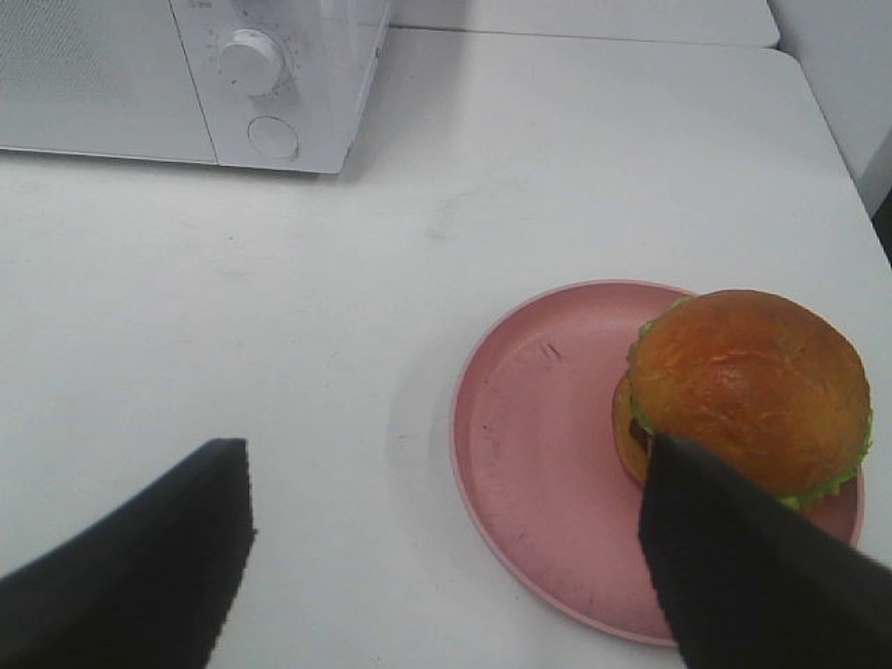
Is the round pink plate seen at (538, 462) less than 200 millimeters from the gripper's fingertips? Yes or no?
no
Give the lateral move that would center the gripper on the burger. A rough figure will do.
right: 119 millimeters
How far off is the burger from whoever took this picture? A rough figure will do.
270 millimeters
